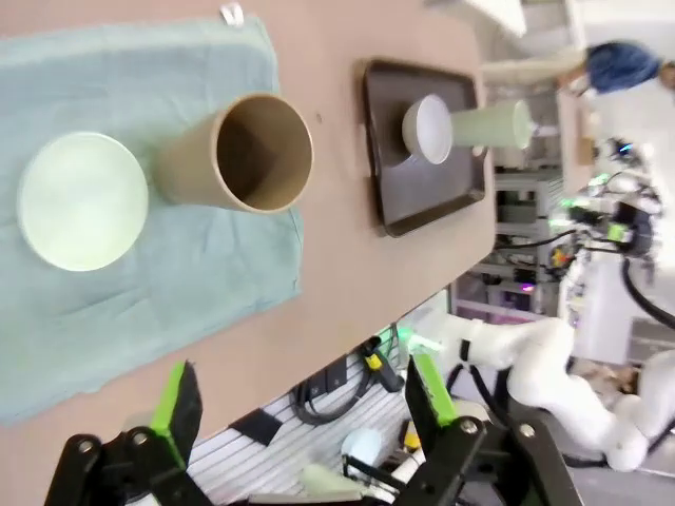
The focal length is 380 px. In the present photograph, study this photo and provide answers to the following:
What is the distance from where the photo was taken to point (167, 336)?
0.368 m

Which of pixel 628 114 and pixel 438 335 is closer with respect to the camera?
pixel 438 335

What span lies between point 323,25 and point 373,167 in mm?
234

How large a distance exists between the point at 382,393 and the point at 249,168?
0.746 metres

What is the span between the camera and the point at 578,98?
2.015 metres

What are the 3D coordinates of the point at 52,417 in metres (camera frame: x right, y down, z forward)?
(-0.285, 0.162, 0.297)

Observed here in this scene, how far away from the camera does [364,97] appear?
54.8 cm

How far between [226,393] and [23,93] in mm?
405

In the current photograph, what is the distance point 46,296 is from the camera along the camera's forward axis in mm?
287

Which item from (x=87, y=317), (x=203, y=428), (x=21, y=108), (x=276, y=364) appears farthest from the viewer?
(x=276, y=364)

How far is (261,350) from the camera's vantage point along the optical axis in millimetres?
478

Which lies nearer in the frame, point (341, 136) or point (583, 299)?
point (341, 136)

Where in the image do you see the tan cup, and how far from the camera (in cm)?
(253, 153), 33.1 cm

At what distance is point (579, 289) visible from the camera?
6.874 ft

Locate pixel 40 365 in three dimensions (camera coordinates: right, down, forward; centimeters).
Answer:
(-27.1, 9.8, 27.7)

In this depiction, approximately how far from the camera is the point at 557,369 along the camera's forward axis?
695mm

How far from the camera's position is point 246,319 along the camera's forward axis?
1.507ft

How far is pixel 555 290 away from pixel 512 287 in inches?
23.42
